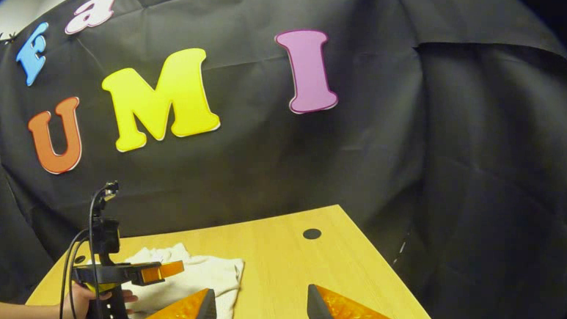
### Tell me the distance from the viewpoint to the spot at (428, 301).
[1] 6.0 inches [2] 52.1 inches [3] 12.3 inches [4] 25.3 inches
4

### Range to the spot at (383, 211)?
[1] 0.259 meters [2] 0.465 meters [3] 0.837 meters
3

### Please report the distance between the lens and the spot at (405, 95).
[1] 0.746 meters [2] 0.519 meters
1

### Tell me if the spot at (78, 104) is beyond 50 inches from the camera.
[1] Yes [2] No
2

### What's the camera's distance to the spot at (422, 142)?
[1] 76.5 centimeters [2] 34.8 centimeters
1

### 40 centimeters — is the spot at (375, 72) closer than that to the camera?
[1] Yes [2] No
2

